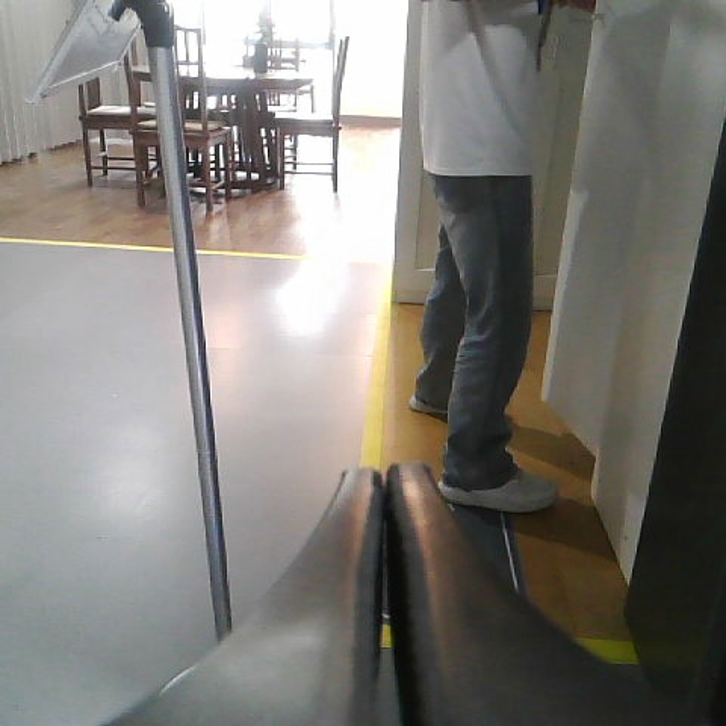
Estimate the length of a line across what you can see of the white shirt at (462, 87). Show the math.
Real span ≈ 22.5 cm
Opposite edges: (421, 87), (536, 87)
Span in pixels = 536 − 421 = 115 px
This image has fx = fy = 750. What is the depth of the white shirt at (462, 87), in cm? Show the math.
Depth = focal length × real span ÷ span in pixels = 750 × 22.5 ÷ 115 = 146.7 cm
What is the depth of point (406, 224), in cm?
284.7
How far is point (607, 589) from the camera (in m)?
1.50
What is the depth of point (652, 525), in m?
1.28
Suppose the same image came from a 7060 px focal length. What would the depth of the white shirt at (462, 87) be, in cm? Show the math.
Depth = focal length × real span ÷ span in pixels = 7060 × 22.5 ÷ 115 = 1381.3 cm
